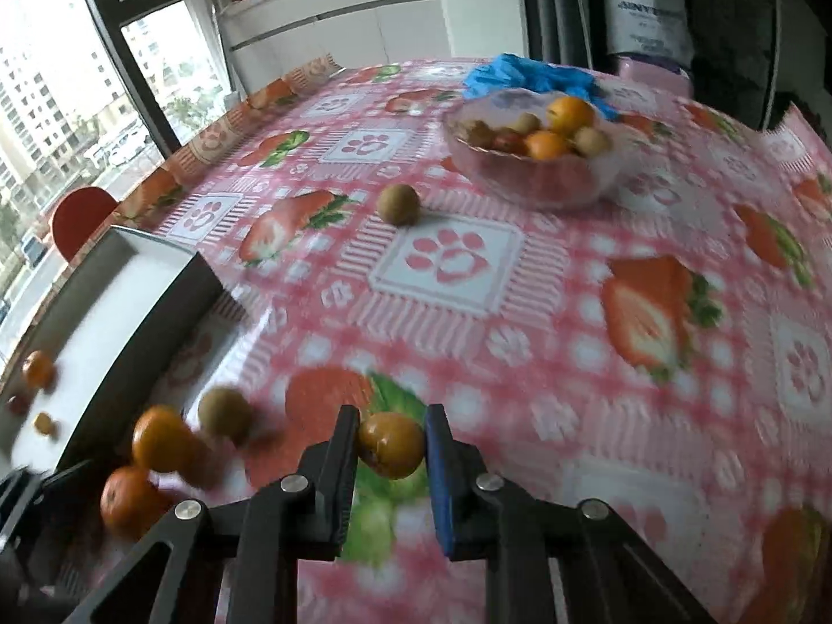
Input: Is it accurate to tell a viewer of this photo that the small orange fruit @ (542,143) sits on the right side of the yellowish fruit @ (399,203)?
Output: Yes.
Input: After turning the image 90 degrees clockwise, is the small orange fruit @ (542,143) above or below the yellowish fruit @ (399,203)?
Output: Below.
